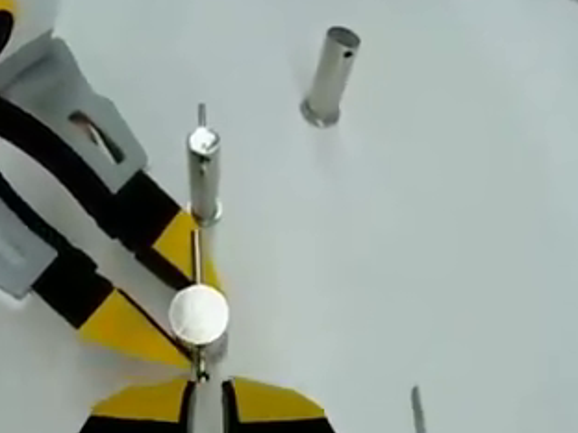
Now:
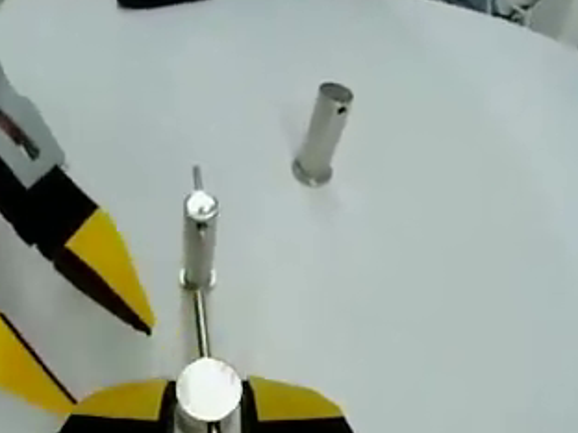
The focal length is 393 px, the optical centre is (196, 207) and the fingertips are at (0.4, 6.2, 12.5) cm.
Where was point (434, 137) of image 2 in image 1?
[446, 88]
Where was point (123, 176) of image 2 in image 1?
[135, 114]
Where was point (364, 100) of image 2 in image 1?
[373, 46]
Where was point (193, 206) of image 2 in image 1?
[196, 141]
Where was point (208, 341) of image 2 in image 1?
[204, 269]
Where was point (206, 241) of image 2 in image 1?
[209, 175]
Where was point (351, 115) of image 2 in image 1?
[356, 60]
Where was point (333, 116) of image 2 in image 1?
[340, 59]
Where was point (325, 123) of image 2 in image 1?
[332, 66]
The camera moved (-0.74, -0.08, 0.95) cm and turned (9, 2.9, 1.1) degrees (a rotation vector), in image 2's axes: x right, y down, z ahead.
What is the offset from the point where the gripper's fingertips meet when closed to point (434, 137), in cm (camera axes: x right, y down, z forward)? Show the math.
Same point in image 1: (446, 88)
Lens distortion: too large to triangulate
Depth ≈ 27.4 cm
Right of the camera ≈ 19.3 cm
Down from the camera ≈ -5.7 cm
From the fingertips = (right, down, depth) - fingertips = (19.3, -5.7, 27.4) - (0.4, 6.2, 12.5) = (18.9, -11.9, 14.9) cm
Between the fingers? no
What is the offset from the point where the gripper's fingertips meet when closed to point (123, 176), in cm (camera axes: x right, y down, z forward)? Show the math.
Same point in image 1: (135, 114)
Lens distortion: small
With the camera's turn undone = (135, 114) rotated by (-9, -2.9, -1.1) degrees = (115, 178)
Disparity in x = 115 - 123 = -8 px, too small to triangulate
Depth ≈ 23.9 cm
Right of the camera = (x - centre x) × depth / focal length = (123 - 196) × 23.9 / 393 = -4.4 cm
Down from the camera = (y - centre y) × depth / focal length = (176 - 207) × 23.9 / 393 = -1.9 cm
From the fingertips = (right, down, depth) - fingertips = (-4.4, -1.9, 23.9) - (0.4, 6.2, 12.5) = (-4.8, -8.1, 11.4) cm
Between the fingers? no
